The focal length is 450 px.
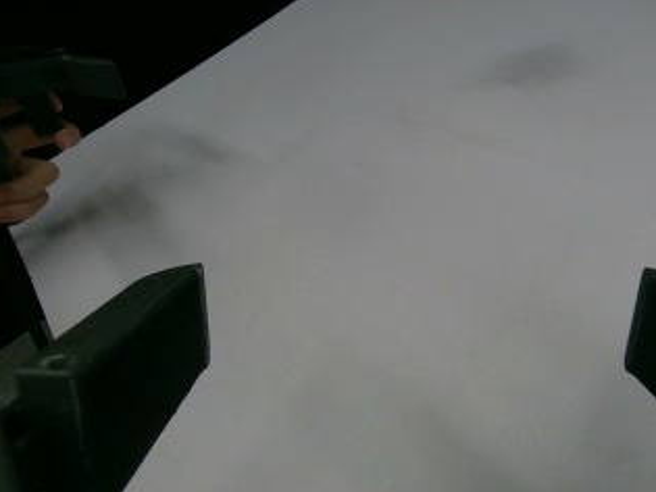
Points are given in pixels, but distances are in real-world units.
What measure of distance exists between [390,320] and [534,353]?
2.55 inches

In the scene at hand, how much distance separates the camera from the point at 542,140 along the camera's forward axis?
247mm

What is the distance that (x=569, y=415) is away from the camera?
0.491ft

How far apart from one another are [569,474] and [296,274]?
16.0cm

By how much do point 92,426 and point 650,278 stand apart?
3.76 inches

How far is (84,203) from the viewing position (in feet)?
1.40

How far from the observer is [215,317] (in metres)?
0.26

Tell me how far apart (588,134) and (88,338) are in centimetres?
25.5

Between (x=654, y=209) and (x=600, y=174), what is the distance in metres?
0.03

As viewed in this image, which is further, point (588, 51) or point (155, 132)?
point (155, 132)

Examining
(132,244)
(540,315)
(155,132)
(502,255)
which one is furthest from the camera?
(155,132)

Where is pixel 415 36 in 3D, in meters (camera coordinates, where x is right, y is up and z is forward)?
(0.080, 0.189, 0.402)

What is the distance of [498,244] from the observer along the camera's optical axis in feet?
0.69

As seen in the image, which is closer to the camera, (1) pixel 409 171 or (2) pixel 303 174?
(1) pixel 409 171

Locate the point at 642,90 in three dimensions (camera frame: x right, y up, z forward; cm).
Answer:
(18.0, 8.9, 24.1)

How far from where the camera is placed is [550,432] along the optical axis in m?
0.15

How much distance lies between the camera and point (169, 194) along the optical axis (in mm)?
374

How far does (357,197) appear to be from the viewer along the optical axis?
27.9 cm

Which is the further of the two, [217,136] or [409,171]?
[217,136]

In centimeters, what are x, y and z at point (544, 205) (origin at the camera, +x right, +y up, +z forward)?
(10.8, 2.0, 21.6)

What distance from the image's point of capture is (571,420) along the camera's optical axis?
0.489ft

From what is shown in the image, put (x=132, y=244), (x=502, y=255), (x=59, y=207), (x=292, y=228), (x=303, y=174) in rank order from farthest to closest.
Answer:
(x=59, y=207) > (x=132, y=244) > (x=303, y=174) > (x=292, y=228) > (x=502, y=255)

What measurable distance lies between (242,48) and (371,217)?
1.293ft
